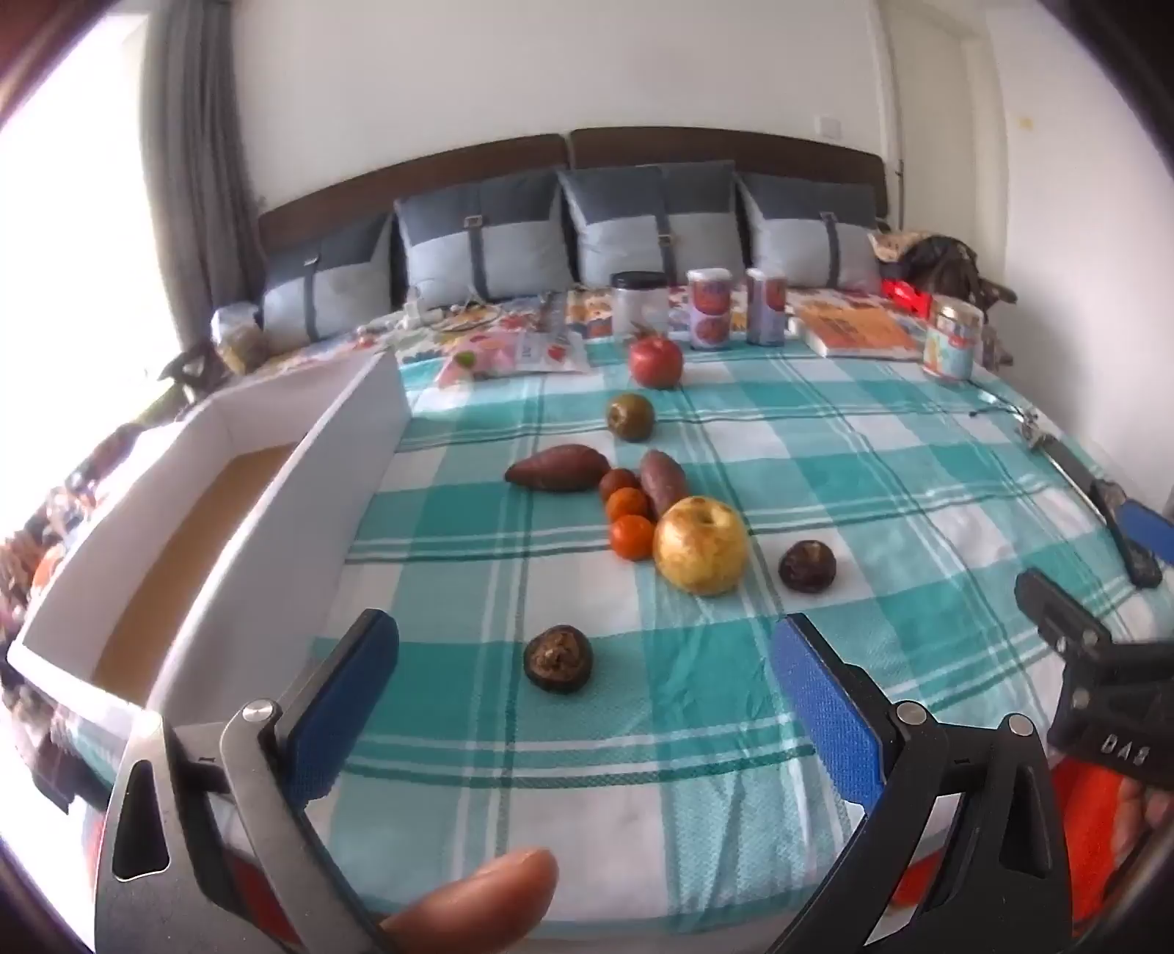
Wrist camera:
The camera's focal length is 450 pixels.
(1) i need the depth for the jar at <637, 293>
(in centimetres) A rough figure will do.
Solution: 57 cm
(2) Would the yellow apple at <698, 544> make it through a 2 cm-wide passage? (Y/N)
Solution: N
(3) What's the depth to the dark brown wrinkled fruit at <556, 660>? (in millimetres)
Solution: 228 mm
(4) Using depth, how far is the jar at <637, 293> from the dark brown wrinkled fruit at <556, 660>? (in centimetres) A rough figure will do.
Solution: 50 cm
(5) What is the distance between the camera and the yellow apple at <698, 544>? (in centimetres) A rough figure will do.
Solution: 26 cm
